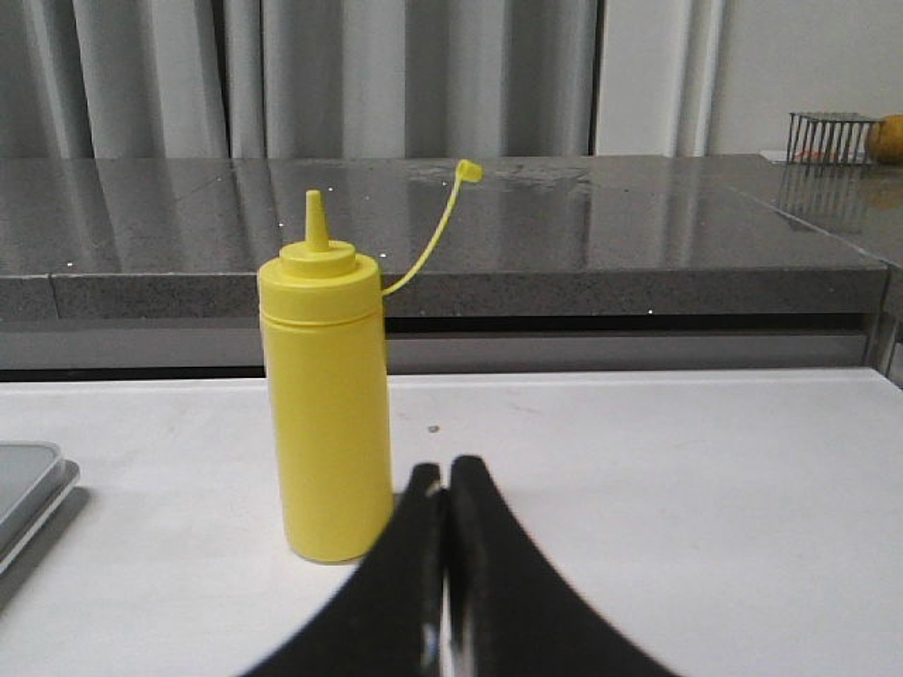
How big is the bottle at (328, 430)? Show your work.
Physical span ≈ 20.2 cm
Endpoints: (312, 190), (338, 560)
Span in pixels = sqrt((338 - 312)^2 + (560 - 190)^2) = 371 px
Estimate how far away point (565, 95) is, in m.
1.129
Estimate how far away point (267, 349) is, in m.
0.344
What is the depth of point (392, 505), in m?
0.409
